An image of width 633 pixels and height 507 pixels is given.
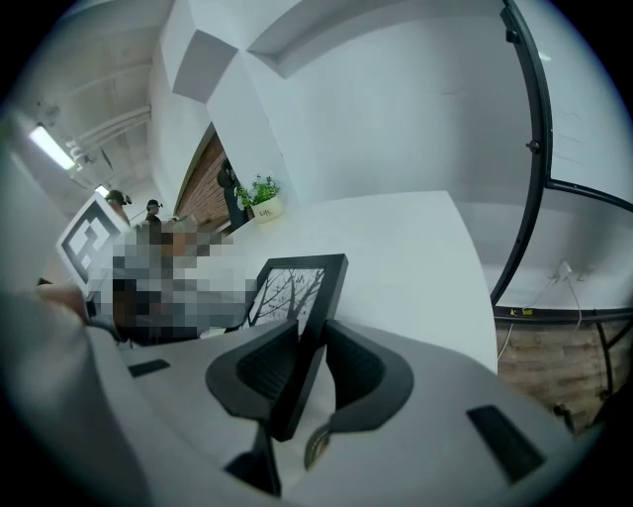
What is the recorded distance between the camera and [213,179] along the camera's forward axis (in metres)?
1.327

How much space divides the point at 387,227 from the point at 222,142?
3.065ft

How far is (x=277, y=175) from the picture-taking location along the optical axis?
0.585 m

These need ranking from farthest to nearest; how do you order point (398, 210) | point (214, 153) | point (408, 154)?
1. point (214, 153)
2. point (408, 154)
3. point (398, 210)

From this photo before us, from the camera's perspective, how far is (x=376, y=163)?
21.03 inches

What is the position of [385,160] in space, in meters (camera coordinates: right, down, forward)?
(0.277, -0.345, 0.510)

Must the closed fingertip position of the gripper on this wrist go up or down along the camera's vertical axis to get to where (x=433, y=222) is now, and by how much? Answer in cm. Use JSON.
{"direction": "up", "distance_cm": 10.2}

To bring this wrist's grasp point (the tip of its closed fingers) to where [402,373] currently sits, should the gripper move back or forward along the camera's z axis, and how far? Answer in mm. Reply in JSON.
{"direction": "back", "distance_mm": 62}

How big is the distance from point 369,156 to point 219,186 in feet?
4.888

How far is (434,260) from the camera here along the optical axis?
173 millimetres

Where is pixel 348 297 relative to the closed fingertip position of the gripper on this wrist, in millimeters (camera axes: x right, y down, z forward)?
(49, 9, 74)

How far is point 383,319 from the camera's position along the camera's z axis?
0.141 m

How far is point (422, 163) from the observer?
438 millimetres

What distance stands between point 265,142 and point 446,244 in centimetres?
66.7

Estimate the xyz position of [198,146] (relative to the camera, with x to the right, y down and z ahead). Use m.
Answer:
(-0.955, -0.840, 0.897)

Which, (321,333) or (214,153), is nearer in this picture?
(321,333)

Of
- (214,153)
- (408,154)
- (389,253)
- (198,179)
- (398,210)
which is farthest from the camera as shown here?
(198,179)

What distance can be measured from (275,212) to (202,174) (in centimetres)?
155.8

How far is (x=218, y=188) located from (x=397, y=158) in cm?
164.1

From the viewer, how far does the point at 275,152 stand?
520mm

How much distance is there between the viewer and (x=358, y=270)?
0.694 ft

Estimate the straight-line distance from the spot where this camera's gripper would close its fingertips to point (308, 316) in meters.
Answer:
0.015

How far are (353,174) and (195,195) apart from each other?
2.369 metres

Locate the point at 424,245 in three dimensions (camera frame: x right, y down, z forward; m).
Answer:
(0.171, -0.005, 0.203)

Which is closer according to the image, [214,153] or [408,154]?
[408,154]

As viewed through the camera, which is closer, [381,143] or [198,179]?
[381,143]

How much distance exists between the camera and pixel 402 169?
0.495 m
